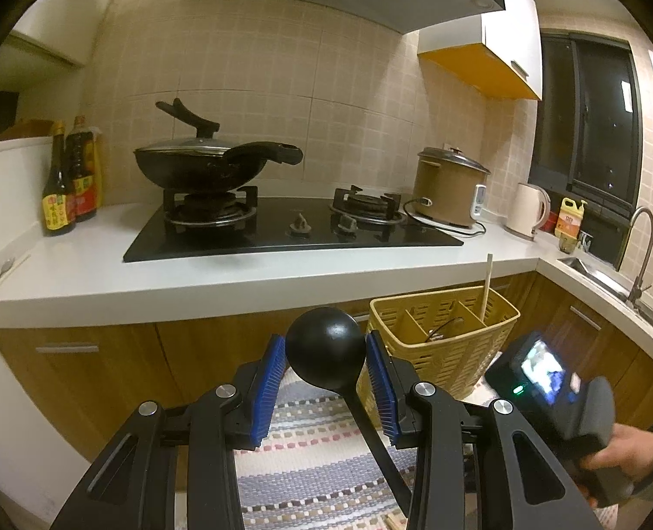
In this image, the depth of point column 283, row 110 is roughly seventy-six centimetres.
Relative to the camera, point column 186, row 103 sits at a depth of sixty-two centimetres.
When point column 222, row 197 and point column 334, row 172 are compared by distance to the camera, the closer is point column 222, row 197.
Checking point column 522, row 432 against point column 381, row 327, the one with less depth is point column 522, row 432.
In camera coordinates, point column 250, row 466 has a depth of twenty-one centimetres.
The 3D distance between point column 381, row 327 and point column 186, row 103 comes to eighty-three centimetres.
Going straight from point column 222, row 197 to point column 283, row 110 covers forty-three centimetres.
